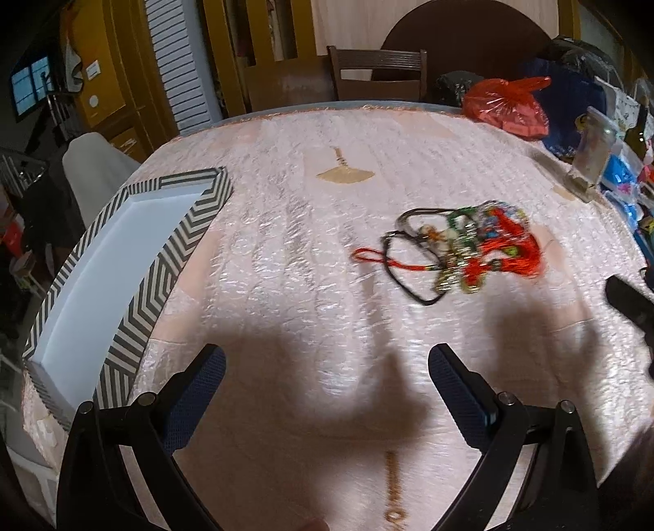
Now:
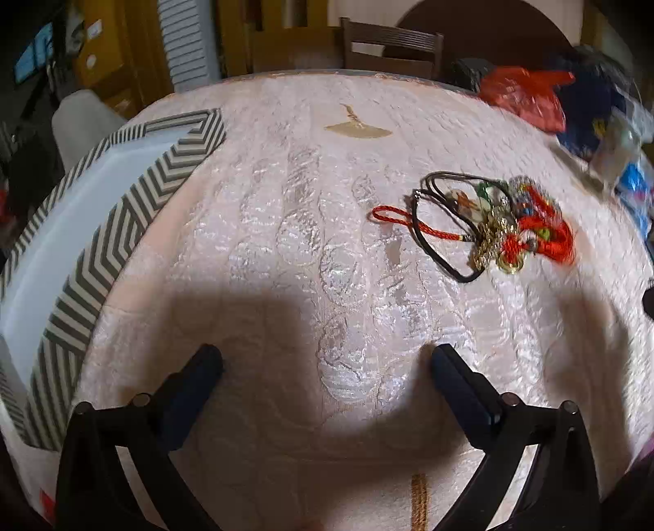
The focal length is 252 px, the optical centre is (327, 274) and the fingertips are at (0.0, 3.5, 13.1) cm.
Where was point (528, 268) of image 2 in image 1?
[491, 286]
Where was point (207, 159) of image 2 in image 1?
[219, 212]
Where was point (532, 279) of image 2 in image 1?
[494, 295]
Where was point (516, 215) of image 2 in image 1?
[481, 239]
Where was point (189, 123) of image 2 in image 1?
[201, 179]
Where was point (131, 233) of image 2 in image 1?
[166, 281]
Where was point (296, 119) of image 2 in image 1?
[292, 169]
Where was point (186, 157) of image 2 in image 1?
[203, 214]
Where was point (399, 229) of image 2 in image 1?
[375, 266]
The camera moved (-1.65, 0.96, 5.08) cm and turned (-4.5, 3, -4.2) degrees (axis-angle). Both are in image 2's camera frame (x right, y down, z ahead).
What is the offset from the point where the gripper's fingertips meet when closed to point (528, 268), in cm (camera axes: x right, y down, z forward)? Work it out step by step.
Same point in image 1: (491, 286)
Lens distortion: too large to triangulate
Estimated depth ≈ 14.1 cm
Right of the camera ≈ 14.7 cm
Down from the camera ≈ -0.4 cm
Offset = (right, down, depth) - fingertips = (14.7, -0.4, 14.1) - (0.0, 3.5, 13.1) = (14.7, -3.9, 1.0) cm
Would the fingertips close on that exact spot? no
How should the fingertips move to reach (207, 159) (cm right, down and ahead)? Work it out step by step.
Same point in image 1: (219, 212)
Lens distortion: too large to triangulate
Estimated depth ≈ 20.8 cm
Right of the camera ≈ -11.9 cm
Down from the camera ≈ -11.4 cm
Offset = (right, down, depth) - fingertips = (-11.9, -11.4, 20.8) - (0.0, 3.5, 13.1) = (-11.9, -14.9, 7.7) cm
Would the fingertips close on that exact spot? no
